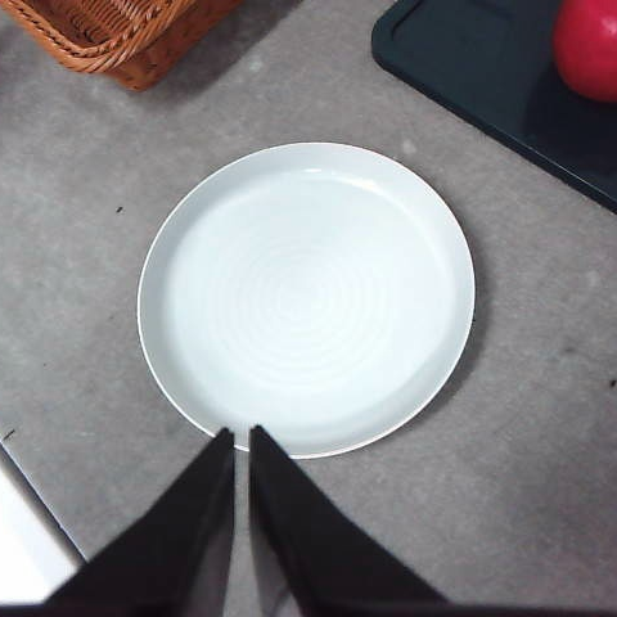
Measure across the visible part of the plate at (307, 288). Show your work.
True size: about 18.3 cm
Edges: (142, 272), (470, 325)
Size in pixels = sqrt((470 - 142)^2 + (325 - 272)^2) = 332 px
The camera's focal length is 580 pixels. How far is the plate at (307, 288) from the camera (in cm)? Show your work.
Depth = focal length * true size / size in pixels = 580 * 18.3 / 332 = 32.0 cm
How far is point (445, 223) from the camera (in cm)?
31.3
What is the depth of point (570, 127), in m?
0.326
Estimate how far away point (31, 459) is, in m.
0.341
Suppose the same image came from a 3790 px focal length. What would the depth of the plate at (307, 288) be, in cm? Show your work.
Depth = focal length * true size / size in pixels = 3790 * 18.3 / 332 = 208.9 cm
